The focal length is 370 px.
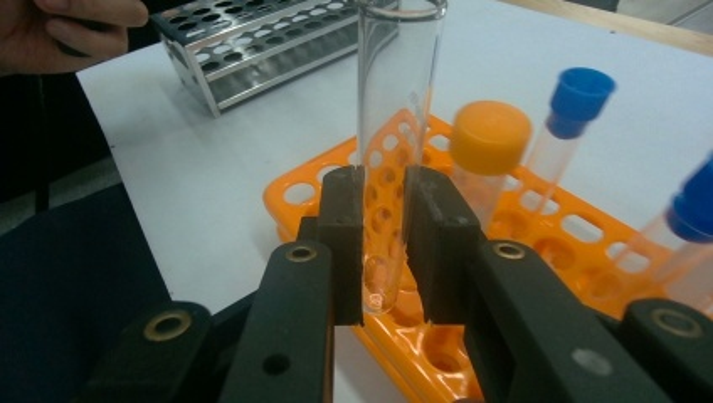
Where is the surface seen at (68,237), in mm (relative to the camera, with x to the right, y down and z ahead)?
(-252, 31, 318)

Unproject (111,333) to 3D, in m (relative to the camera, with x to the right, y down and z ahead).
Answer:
(-0.175, 0.094, 0.261)

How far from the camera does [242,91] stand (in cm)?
36.1

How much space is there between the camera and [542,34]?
0.408m

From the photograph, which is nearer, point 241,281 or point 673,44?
point 241,281

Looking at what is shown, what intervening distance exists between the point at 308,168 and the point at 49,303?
232mm

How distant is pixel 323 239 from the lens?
8.0 centimetres

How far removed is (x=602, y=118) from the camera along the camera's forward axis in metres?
0.298

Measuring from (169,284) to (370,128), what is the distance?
0.207 metres

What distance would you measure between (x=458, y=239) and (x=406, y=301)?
8.3 cm

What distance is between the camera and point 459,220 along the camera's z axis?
0.259 feet

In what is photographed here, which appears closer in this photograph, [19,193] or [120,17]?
[120,17]

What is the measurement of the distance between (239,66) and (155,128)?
104 mm

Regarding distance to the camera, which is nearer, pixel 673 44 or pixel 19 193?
pixel 673 44

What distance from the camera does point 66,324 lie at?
262 millimetres

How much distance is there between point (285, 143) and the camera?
31.8 centimetres

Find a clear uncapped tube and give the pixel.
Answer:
[401, 126]

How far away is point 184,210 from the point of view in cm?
27.4
